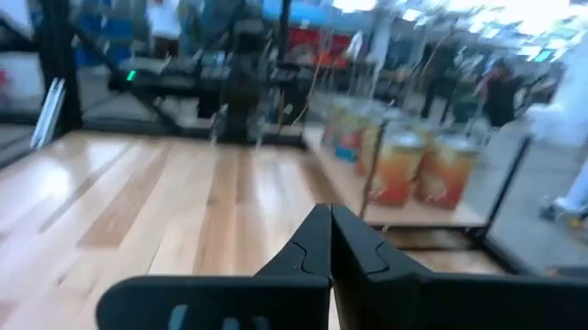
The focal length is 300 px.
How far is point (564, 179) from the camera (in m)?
3.393
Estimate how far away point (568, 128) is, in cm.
411.9
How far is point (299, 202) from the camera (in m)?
0.499
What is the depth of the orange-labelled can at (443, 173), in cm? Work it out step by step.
True span ≈ 11.0 cm
Edges: (432, 204), (458, 136)
Apparent span = √((458 - 432)² + (204 - 136)²) = 73 px
Distance from the camera = focal length · true span / apparent span = 300 · 11.0 / 73 = 45.2 cm
